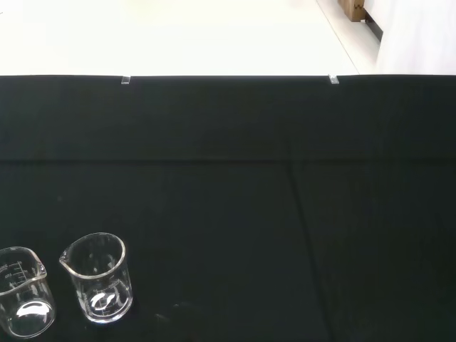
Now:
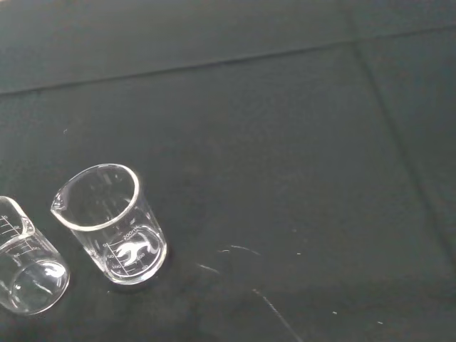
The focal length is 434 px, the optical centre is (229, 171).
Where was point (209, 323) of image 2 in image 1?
out of view
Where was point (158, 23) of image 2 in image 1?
[142, 122]
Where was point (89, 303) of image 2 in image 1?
[70, 334]
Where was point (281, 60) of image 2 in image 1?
[233, 167]
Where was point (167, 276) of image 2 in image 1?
[131, 320]
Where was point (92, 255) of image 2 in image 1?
[81, 297]
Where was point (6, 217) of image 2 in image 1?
[20, 262]
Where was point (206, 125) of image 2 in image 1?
[171, 209]
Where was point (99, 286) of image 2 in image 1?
[78, 322]
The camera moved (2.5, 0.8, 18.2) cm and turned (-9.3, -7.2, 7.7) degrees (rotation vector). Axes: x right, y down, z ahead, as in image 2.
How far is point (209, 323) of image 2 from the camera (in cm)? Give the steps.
Match in image 1: out of view, so can't triangulate
Depth ≈ 36.4 cm
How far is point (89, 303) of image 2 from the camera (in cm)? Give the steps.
Match in image 1: (70, 334)
Lens distortion: small
Corrected for the turn = (70, 334) rotated by (9.3, 7.2, -7.7) degrees = (152, 268)
Disparity in x = 152 - 89 = 63 px
Pixels from centre = 152 - 229 = -77 px
Depth = (focal length * move right - pixels from centre * move ahead) / disparity = (434 * 2.5 - (-77) * 18.2) / 63 = (1085 - (-1401.4)) / 63 = 2486.4 / 63 = 39.5 cm
